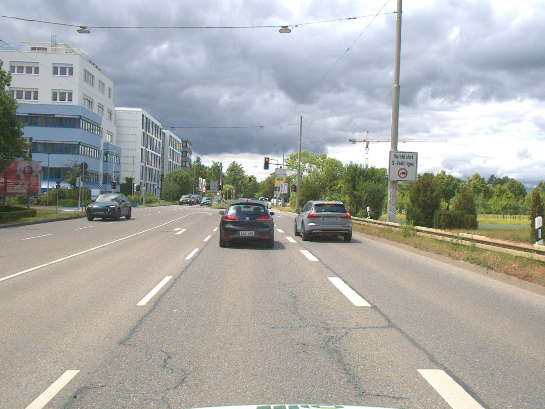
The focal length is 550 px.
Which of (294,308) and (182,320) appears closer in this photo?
(182,320)

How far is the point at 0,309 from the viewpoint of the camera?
24.7 feet

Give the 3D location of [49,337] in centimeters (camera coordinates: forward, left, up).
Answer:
(609, 247, -140)

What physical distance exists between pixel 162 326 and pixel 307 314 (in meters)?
1.98

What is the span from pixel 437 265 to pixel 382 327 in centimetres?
699

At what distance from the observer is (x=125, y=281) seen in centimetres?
1016

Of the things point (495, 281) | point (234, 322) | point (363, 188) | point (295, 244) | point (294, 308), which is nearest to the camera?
point (234, 322)

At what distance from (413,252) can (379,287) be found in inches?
288

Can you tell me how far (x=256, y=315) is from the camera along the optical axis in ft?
24.1

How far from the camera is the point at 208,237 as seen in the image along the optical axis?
22.0 metres

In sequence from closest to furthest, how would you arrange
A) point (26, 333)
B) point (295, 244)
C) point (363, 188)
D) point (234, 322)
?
point (26, 333)
point (234, 322)
point (295, 244)
point (363, 188)

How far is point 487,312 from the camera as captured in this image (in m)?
7.74

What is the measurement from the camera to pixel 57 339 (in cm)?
593

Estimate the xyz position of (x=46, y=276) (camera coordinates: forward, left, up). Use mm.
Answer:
(10579, 4350, -1315)

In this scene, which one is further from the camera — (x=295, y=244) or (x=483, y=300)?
(x=295, y=244)

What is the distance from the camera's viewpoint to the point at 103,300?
820 cm

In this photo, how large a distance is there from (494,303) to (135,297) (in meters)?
5.51

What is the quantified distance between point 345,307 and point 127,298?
131 inches

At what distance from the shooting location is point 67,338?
238 inches

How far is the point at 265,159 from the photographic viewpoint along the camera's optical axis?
210 feet

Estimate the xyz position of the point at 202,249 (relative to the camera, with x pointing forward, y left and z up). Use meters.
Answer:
(16.60, 2.12, -1.29)

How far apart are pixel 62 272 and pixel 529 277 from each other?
903cm

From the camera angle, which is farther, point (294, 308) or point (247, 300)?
point (247, 300)
